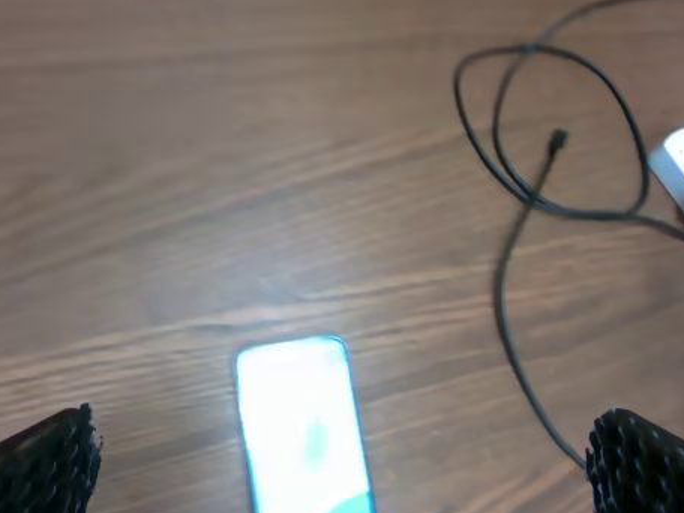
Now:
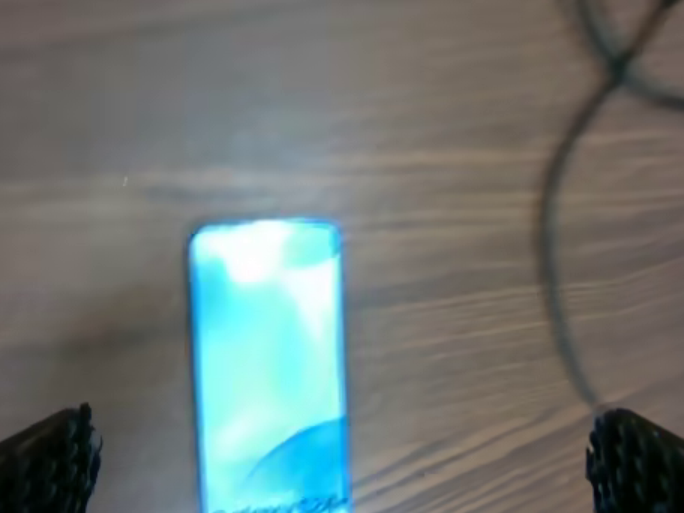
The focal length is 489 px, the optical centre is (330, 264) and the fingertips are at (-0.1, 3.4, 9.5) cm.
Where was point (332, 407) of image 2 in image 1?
[359, 482]
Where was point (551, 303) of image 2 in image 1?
[519, 379]
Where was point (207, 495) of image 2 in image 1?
out of view
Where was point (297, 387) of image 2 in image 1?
[329, 468]
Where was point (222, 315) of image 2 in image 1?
[264, 416]
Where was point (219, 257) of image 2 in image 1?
[258, 371]
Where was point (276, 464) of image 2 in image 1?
out of view
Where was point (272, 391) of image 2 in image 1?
[310, 473]
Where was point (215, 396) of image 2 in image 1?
[265, 482]
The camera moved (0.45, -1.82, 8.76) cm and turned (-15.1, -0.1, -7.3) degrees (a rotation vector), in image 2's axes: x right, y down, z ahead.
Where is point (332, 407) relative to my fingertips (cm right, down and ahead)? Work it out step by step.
Same point in image 1: (359, 482)
Lens distortion: small
Without the rotation = (359, 482) rotated by (15.1, 0.1, 7.3) degrees = (340, 343)
Shift in y = 343 - 407 = -64 px
Pixels from centre = 343 - 264 = 79 px
Depth = (focal length × move down - pixels from centre × move ahead) / shift = (489 × (-1.82) - 79 × 8.76) / (-64) = (-889.98 - 692.04) / (-64) = -1582.02 / (-64) = 24.7 cm
Right of the camera = (x - centre x) × depth / focal length = (332 - 330) × 24.7 / 489 = 0.1 cm
Down from the camera = (y - centre y) × depth / focal length = (407 - 264) × 24.7 / 489 = 7.2 cm
Offset = (right, down, depth) - fingertips = (0.1, 7.2, 24.7) - (-0.1, 3.4, 9.5) = (0.2, 3.8, 15.2) cm
Between the fingers? no
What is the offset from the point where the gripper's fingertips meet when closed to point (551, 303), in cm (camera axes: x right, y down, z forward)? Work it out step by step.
Same point in image 1: (519, 379)
Lens distortion: small
Without the rotation = (519, 379) rotated by (15.1, 0.1, 7.3) degrees = (506, 271)
Shift in x = 506 - 551 = -45 px
Pixels from centre = 506 - 330 = 176 px
Depth = (focal length × move right - pixels from centre × move ahead) / shift = (489 × 0.45 - 176 × 8.76) / (-45) = (220.05 - 1541.76) / (-45) = -1321.71 / (-45) = 29.4 cm
Right of the camera = (x - centre x) × depth / focal length = (551 - 330) × 29.4 / 489 = 13.3 cm
Down from the camera = (y - centre y) × depth / focal length = (303 - 264) × 29.4 / 489 = 2.3 cm
Offset = (right, down, depth) - fingertips = (13.3, 2.3, 29.4) - (-0.1, 3.4, 9.5) = (13.4, -1.1, 19.9) cm
Between the fingers? no
